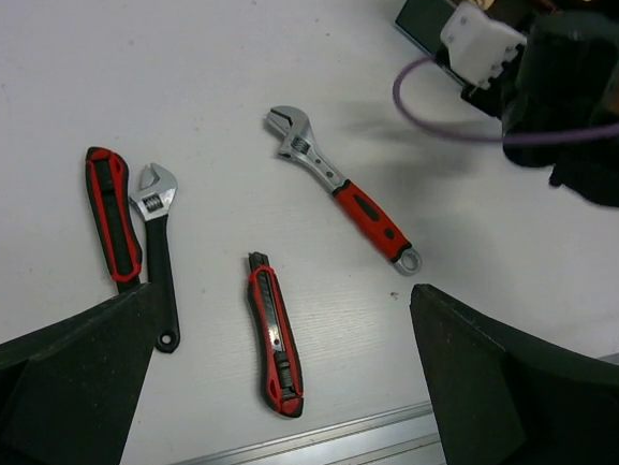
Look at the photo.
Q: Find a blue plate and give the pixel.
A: Not visible
Q: Give the pixel coordinates of a black adjustable wrench.
A: <160, 257>
Q: Less than 27 centimetres from the camera: is that where the red-handled adjustable wrench at <342, 187> is? (yes/no)
A: No
